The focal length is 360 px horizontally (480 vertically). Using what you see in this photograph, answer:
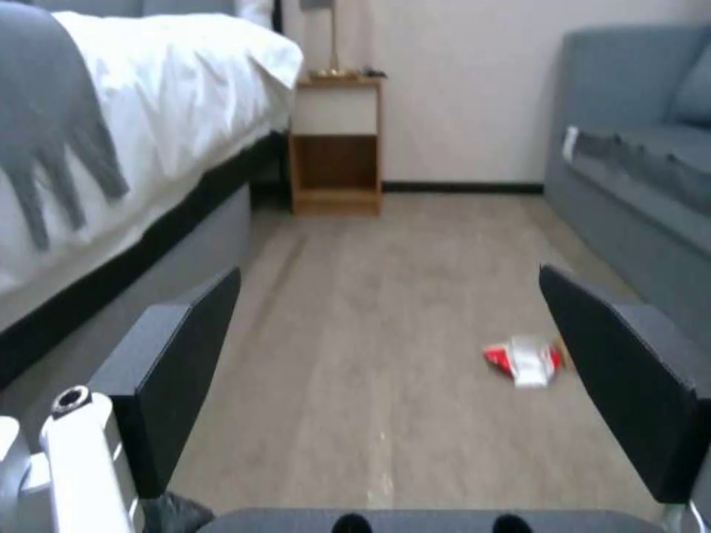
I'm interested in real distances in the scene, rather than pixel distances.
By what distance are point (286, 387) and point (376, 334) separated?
0.850ft

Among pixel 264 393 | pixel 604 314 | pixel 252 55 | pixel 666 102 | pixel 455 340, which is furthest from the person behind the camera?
pixel 666 102

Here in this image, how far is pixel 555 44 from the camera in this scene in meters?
1.639

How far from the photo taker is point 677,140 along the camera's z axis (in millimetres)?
1102

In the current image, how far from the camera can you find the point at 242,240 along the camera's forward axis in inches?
49.64

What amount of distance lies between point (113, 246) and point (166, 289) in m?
0.243

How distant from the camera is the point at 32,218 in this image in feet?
1.484

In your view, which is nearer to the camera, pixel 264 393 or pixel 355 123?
pixel 264 393

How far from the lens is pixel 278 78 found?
1.246m

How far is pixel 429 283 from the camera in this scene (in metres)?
1.140

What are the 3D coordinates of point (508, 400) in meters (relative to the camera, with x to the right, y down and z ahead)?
(0.310, 0.201, 0.738)

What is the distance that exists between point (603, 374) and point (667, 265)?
107.1 centimetres

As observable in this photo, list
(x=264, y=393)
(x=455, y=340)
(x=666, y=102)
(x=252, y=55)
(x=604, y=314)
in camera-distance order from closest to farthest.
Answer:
(x=604, y=314) < (x=264, y=393) < (x=455, y=340) < (x=252, y=55) < (x=666, y=102)

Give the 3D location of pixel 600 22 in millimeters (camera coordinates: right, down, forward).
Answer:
(1083, -825, 1594)

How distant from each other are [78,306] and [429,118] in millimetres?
1581

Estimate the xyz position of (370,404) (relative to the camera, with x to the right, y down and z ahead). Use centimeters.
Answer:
(2.8, 20.6, 73.8)

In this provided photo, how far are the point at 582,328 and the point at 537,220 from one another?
1.622 meters

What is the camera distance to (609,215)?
116.1 cm

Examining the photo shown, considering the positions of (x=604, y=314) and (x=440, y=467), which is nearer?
(x=604, y=314)

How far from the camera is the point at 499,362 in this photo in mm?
796

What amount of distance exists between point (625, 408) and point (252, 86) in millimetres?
1241

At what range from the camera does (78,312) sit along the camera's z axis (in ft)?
1.914
